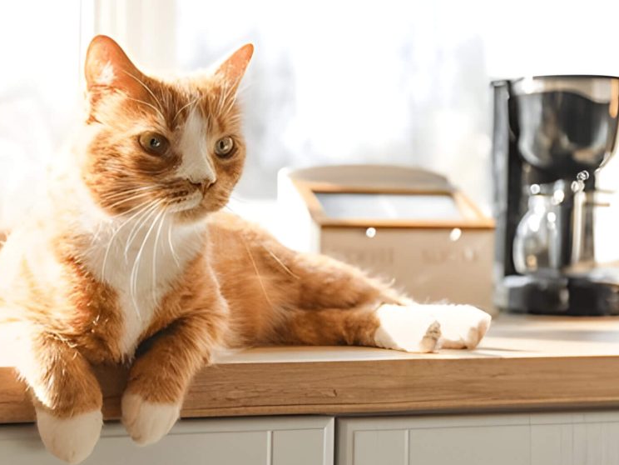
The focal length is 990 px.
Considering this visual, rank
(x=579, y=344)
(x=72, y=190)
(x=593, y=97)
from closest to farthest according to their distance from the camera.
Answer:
1. (x=72, y=190)
2. (x=579, y=344)
3. (x=593, y=97)

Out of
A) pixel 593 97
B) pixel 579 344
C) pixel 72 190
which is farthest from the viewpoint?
pixel 593 97

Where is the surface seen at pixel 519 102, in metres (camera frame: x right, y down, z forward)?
(0.33, -0.20, 1.56)

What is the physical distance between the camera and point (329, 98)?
1.67 metres

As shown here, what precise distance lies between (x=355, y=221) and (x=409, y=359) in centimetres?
50

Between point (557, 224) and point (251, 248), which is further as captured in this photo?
point (557, 224)

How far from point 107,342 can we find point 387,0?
99cm

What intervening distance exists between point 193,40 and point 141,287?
77 centimetres

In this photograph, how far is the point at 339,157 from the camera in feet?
5.51

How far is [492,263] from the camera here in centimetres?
149

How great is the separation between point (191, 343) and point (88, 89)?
248 mm

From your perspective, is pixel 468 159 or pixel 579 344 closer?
pixel 579 344

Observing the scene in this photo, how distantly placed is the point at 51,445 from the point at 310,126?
938 mm

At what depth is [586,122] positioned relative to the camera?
1504mm

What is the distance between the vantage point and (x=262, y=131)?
64.7 inches

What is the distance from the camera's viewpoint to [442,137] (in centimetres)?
173

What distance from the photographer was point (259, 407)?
3.02ft

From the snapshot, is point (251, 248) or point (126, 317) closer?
point (126, 317)

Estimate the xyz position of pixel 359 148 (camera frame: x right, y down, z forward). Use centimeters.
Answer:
(9, -14, 169)

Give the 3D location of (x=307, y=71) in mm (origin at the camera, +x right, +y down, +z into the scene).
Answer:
(-3, -269, 1665)

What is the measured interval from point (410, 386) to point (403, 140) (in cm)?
82

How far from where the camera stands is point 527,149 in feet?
5.13

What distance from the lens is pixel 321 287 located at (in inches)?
48.0
